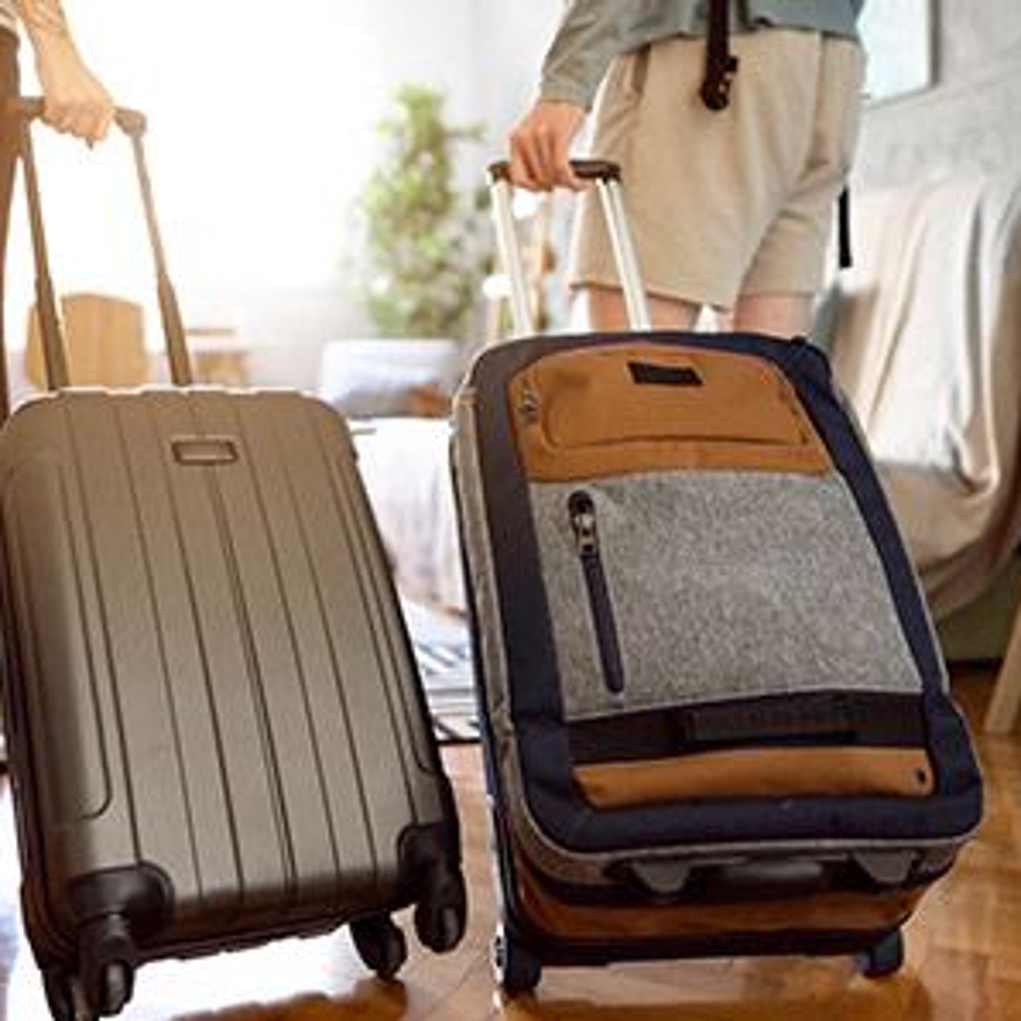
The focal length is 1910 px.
(1) need width of the navy and tan suitcase at (693, 649)
Report lengths in metres.
Solution: 0.39 m.
